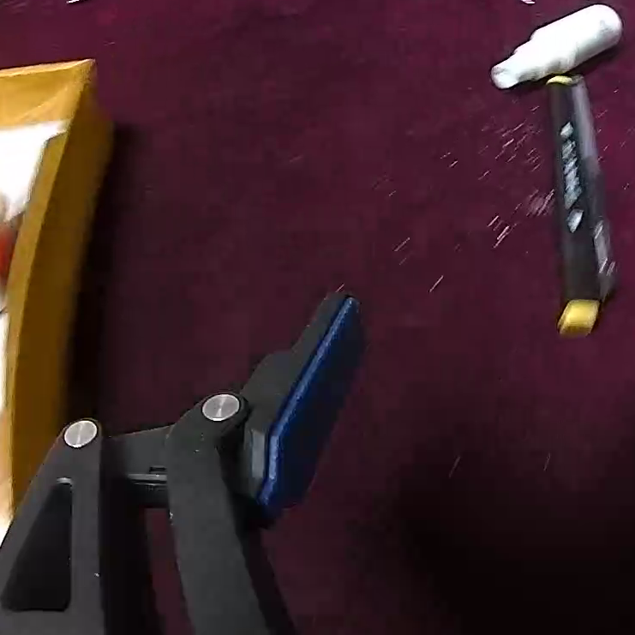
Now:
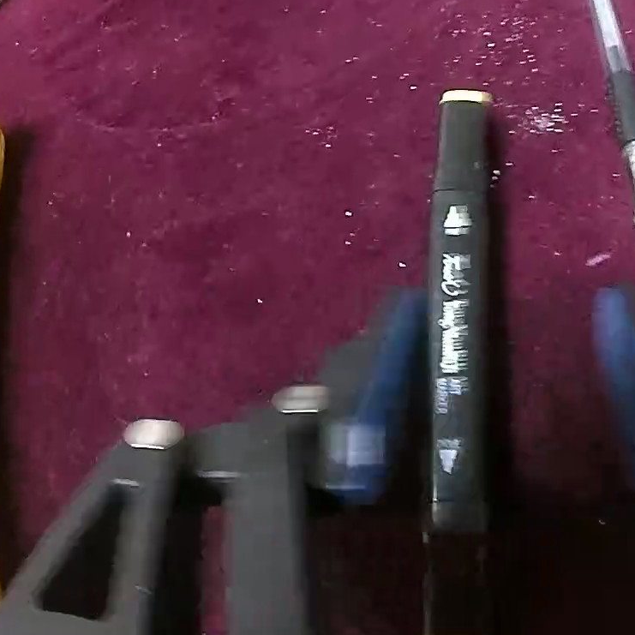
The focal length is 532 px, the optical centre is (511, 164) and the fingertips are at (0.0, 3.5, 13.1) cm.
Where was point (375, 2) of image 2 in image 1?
[424, 91]
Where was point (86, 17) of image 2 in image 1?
[179, 41]
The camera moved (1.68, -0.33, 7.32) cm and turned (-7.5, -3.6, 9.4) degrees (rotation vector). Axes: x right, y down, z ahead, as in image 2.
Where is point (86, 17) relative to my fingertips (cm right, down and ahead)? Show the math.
Match in image 1: (179, 41)
Lens distortion: too large to triangulate
Estimated depth ≈ 19.3 cm
Right of the camera ≈ -21.0 cm
Down from the camera ≈ -7.3 cm
From the fingertips = (right, down, depth) - fingertips = (-21.0, -7.3, 19.3) - (0.0, 3.5, 13.1) = (-21.0, -10.8, 6.2) cm
Between the fingers? no
